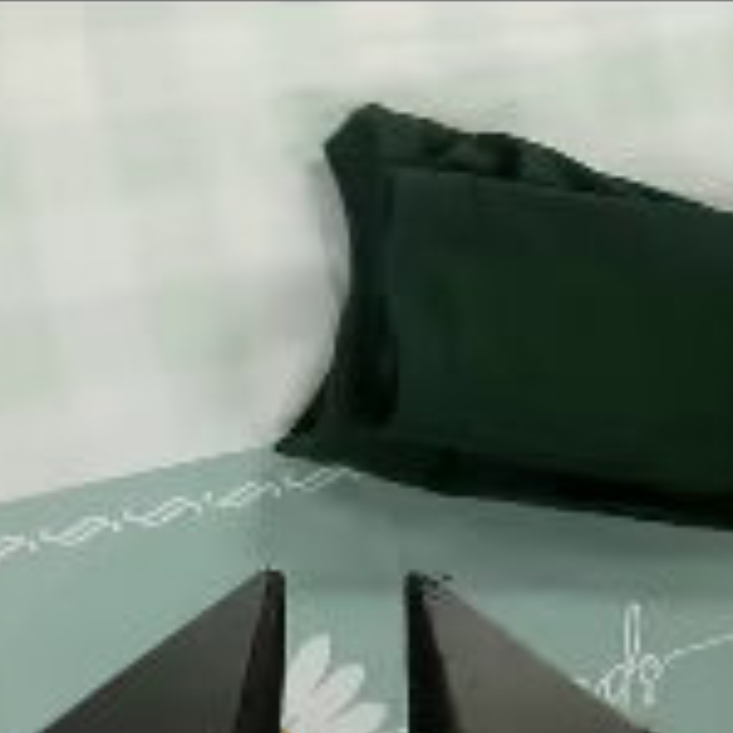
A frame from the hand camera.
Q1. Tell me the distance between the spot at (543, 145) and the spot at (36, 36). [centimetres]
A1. ~23.2 cm

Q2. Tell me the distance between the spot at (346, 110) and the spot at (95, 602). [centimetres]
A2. ~24.4 cm

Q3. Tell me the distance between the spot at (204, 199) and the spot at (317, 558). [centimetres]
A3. ~16.3 cm

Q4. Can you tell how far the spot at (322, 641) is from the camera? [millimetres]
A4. ~492 mm

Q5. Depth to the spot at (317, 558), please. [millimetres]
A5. ~499 mm

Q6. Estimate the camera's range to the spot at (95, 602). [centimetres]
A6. ~47.4 cm

